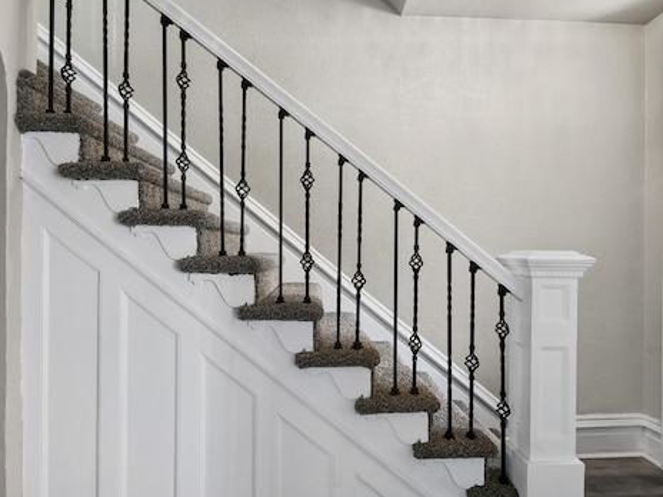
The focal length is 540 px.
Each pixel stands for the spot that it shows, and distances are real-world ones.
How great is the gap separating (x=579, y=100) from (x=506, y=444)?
2.28 m

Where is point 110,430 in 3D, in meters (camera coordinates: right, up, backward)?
(-0.88, -0.73, -2.16)

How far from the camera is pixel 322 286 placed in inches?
124

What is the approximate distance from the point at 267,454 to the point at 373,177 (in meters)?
1.21

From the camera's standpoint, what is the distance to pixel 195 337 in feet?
7.15

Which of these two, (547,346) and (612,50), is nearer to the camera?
(547,346)

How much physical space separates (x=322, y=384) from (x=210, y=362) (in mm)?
462

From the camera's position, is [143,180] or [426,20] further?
[426,20]

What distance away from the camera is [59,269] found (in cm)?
214

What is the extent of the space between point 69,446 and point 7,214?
3.08ft

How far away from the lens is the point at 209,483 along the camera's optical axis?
219cm

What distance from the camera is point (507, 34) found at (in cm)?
337

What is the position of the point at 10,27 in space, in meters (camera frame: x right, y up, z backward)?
(-1.24, 0.85, -2.08)

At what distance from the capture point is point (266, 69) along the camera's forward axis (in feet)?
10.6

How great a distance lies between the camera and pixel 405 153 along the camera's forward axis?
3.34 metres

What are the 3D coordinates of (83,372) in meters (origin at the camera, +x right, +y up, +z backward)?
(-0.99, -0.49, -2.16)

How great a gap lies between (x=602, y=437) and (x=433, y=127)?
2.26m

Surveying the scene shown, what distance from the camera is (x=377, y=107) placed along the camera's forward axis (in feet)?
10.9

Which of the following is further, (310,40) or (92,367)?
(310,40)

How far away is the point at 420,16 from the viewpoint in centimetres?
331

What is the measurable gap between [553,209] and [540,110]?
63 cm
